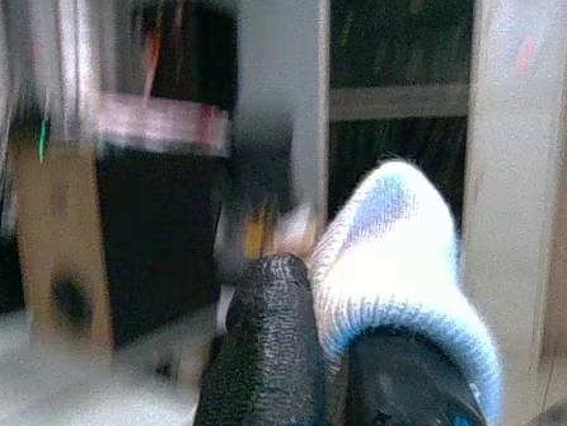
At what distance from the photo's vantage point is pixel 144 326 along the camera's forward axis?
0.819m

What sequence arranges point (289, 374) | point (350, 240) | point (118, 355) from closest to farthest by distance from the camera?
point (289, 374)
point (350, 240)
point (118, 355)

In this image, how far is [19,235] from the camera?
34.38 inches

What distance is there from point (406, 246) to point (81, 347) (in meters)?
0.829

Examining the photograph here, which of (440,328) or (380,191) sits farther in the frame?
(380,191)

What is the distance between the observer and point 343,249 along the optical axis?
92mm

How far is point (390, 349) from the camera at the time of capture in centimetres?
6.4

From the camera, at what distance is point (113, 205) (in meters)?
0.794

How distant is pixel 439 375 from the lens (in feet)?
0.203

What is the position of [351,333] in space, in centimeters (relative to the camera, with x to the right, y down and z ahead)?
(0.9, 1.6, 6.9)

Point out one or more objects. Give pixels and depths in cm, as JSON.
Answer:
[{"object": "wooden speaker", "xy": [76, 234], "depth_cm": 80.5}, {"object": "white cloth", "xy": [394, 256], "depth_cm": 8.1}]

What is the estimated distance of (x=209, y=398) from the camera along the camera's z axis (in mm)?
62

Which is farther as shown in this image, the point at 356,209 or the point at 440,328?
the point at 356,209

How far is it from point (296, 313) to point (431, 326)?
0.058 feet

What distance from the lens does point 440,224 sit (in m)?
0.102

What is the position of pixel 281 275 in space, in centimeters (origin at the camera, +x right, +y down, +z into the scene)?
(0.0, 0.9, 7.7)

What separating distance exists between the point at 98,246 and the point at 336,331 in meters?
0.764
